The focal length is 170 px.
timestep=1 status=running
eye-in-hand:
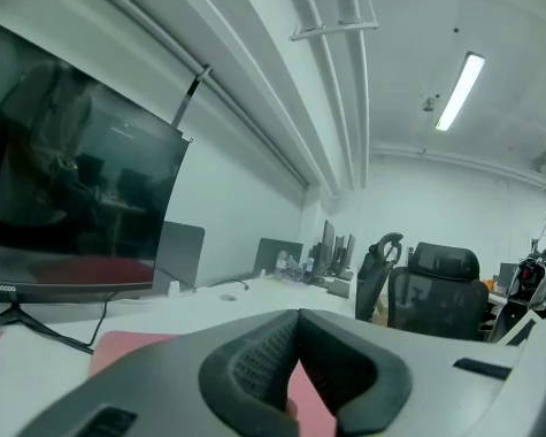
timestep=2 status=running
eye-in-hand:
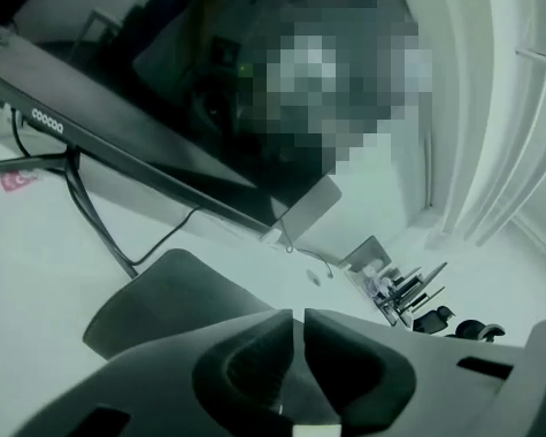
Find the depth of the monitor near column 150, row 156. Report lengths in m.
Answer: 0.16
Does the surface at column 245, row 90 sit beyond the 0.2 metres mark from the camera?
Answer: no
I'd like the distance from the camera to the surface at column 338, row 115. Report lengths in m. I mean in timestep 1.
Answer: 1.24
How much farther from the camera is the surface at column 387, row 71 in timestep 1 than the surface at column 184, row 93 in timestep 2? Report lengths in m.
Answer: 1.49
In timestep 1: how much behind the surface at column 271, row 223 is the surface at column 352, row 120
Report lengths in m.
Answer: 1.00
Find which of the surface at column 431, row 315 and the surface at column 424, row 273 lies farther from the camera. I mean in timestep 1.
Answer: surface at column 424, row 273
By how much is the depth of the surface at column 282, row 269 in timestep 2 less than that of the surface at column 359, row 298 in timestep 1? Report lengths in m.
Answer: 0.39
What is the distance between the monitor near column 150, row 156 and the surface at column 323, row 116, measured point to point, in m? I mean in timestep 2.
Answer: 0.20
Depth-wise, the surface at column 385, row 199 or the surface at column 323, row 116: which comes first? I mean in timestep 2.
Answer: surface at column 323, row 116
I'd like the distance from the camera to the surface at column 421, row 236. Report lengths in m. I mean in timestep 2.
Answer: 1.60
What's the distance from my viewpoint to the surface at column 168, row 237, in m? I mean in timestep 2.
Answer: 0.28
